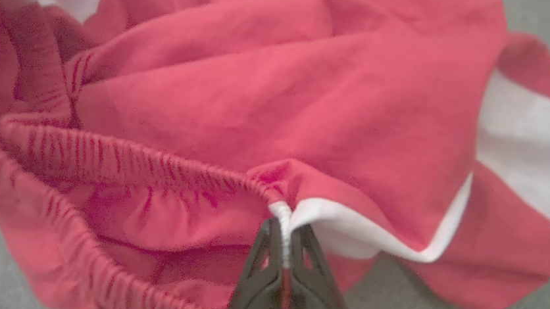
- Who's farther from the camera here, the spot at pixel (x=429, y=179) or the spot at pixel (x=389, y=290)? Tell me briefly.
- the spot at pixel (x=389, y=290)
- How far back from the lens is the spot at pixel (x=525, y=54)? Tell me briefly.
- 4.4 inches, roughly.
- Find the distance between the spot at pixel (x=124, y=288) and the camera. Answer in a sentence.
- The spot at pixel (x=124, y=288) sits about 3.7 inches away.
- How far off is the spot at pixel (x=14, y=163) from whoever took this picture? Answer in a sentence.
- It's about 3.8 inches away.
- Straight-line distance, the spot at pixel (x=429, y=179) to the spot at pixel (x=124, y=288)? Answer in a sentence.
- I get 4.0 inches.
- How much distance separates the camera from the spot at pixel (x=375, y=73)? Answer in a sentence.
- The depth is 4.5 inches.
